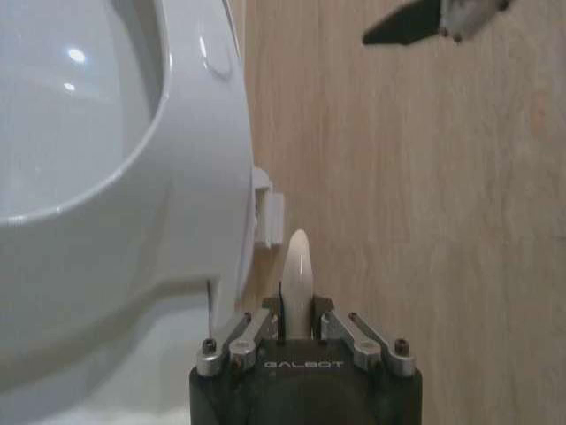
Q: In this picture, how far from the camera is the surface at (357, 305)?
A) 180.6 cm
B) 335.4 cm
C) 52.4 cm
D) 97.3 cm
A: C
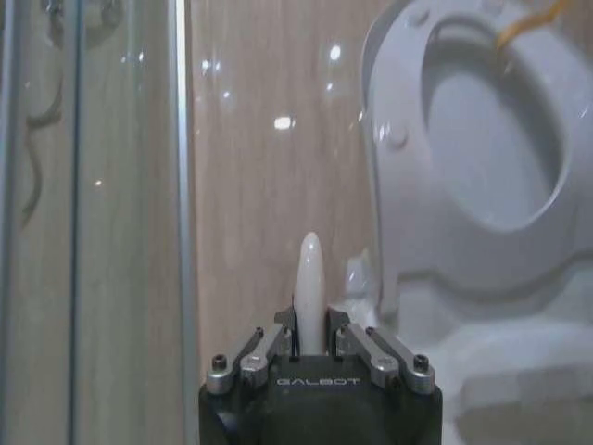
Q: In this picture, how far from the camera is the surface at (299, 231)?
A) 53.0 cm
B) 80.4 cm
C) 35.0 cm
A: B
